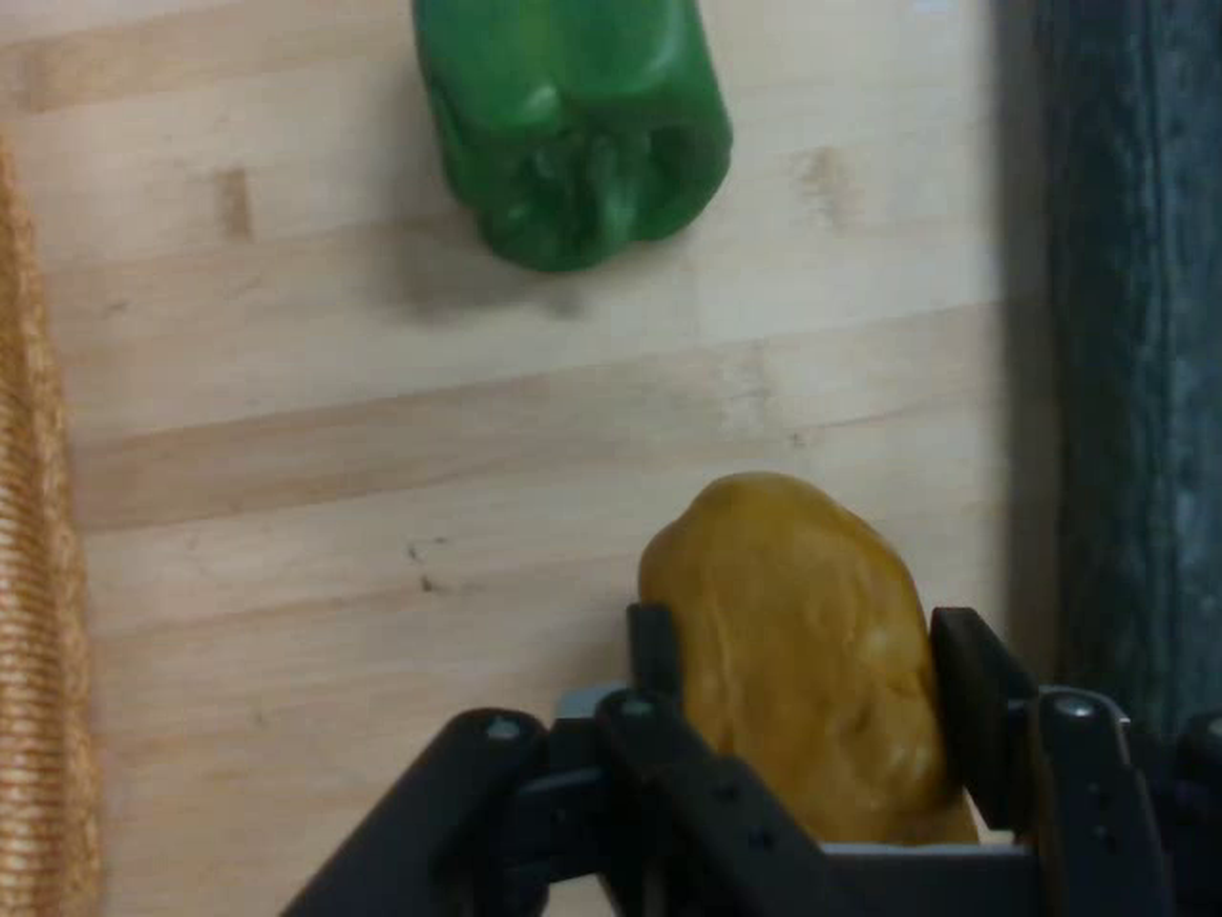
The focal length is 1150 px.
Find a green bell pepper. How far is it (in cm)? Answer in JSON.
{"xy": [573, 115], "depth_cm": 23.9}
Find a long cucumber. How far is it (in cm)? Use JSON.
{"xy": [1127, 344], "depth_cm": 24.2}
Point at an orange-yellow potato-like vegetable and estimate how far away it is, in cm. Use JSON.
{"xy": [812, 640], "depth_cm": 17.0}
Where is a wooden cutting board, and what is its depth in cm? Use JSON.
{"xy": [344, 478], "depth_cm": 28.5}
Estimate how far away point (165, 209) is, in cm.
30.5
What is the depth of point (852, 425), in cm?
27.7
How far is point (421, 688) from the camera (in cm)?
27.1
